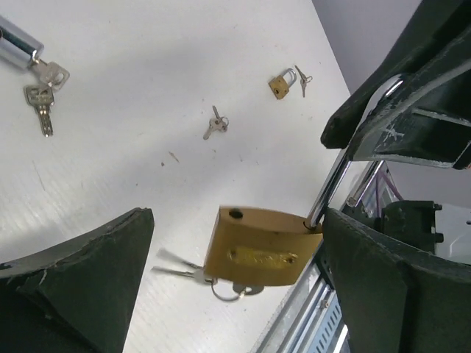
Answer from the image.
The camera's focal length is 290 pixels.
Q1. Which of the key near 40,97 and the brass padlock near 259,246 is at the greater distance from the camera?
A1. The key is further.

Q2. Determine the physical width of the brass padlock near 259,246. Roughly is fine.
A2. I'd put it at 5 cm.

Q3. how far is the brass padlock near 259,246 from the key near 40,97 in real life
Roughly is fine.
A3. I get 21 cm.

